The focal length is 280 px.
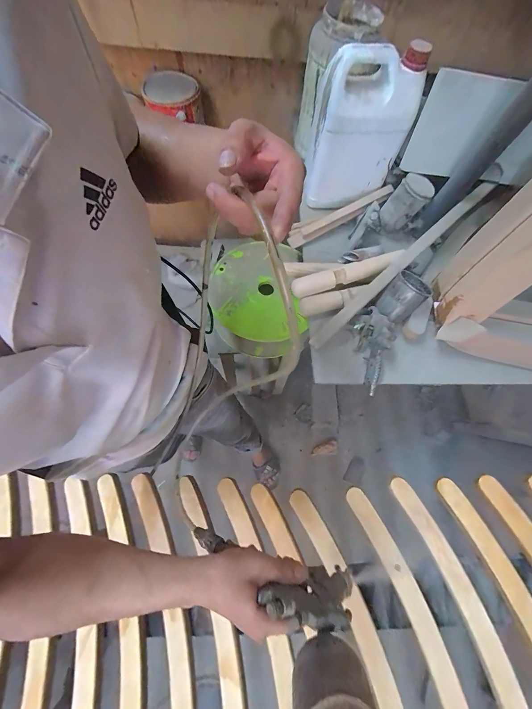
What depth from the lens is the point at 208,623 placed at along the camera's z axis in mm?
525

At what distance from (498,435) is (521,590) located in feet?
4.05

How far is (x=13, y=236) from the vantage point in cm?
13.5

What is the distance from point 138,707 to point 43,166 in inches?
31.09

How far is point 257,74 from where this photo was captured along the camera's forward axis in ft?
2.94

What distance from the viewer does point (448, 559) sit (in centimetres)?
50.8

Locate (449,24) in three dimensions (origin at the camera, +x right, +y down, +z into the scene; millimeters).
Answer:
(464, -838, 707)

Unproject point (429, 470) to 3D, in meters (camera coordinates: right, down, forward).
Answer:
(0.715, 0.506, 1.220)

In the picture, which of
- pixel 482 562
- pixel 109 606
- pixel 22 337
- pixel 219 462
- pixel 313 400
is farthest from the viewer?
pixel 313 400

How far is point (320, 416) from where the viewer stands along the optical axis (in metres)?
1.34

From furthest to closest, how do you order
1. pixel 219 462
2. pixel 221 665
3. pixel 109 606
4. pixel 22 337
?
pixel 219 462
pixel 221 665
pixel 109 606
pixel 22 337

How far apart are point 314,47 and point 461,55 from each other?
46.6 cm

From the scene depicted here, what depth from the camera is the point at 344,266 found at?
65.9 centimetres

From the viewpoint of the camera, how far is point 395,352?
24.71 inches

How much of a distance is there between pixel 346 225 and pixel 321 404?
2.727 ft

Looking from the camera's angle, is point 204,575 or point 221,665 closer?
point 204,575

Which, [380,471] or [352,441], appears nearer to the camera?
[380,471]

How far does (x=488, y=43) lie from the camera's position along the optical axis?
2.334 feet

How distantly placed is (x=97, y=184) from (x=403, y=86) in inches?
27.30

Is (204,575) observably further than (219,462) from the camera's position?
No

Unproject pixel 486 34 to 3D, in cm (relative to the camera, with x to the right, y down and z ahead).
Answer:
(54.3, -78.8, 68.7)

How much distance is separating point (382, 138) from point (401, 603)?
0.95 metres

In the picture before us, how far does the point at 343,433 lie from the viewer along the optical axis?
1398mm
